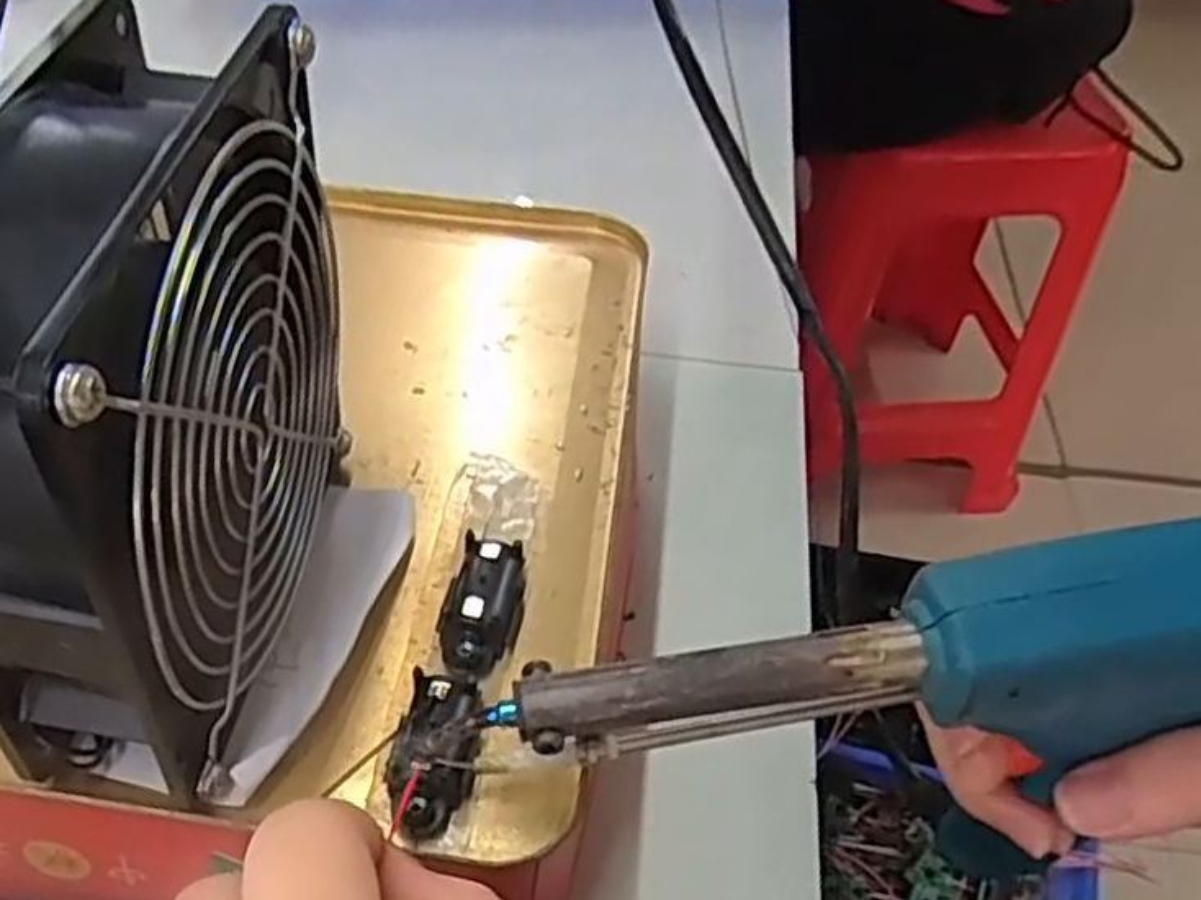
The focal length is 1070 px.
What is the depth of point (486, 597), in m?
0.252
